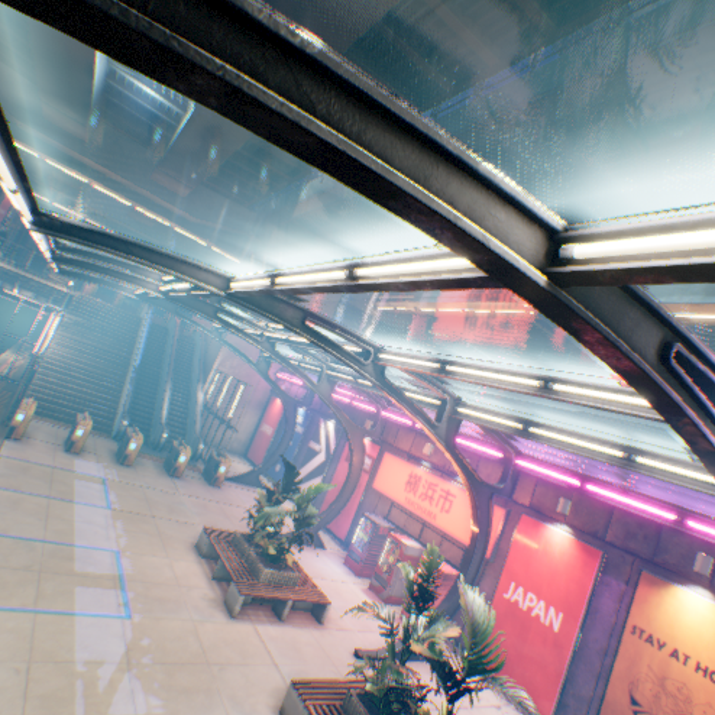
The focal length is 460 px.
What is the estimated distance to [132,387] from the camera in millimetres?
26266

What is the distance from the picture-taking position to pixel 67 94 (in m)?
21.3

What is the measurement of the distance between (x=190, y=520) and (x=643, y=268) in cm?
1702

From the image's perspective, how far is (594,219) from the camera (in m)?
14.9

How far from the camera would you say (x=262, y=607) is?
12.2m

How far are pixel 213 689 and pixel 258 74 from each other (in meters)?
9.96

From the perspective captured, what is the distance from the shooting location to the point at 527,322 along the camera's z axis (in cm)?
5565

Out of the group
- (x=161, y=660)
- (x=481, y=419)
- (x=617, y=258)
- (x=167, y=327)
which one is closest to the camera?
(x=617, y=258)

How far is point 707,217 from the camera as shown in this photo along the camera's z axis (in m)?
2.06

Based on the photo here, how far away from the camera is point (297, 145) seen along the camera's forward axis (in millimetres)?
2047

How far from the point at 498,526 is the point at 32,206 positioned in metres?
13.6

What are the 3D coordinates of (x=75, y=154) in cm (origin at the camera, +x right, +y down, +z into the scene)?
(-1534, -1116, 2639)

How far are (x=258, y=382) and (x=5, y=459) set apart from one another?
1715 centimetres

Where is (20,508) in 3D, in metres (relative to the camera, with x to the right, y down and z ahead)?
(-8.80, 3.98, 12.71)

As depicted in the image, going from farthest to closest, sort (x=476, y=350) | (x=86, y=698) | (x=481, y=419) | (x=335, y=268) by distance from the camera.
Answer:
(x=476, y=350) > (x=481, y=419) > (x=86, y=698) > (x=335, y=268)

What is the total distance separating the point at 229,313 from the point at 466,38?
34.9 feet

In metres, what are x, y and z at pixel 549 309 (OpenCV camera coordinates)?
(1.28, -0.32, 3.02)

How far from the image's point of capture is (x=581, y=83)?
1273cm

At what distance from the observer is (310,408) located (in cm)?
2710

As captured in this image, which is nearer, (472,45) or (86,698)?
(86,698)

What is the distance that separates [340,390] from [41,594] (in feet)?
55.3

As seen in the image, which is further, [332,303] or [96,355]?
[332,303]

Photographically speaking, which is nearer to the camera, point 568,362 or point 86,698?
point 86,698
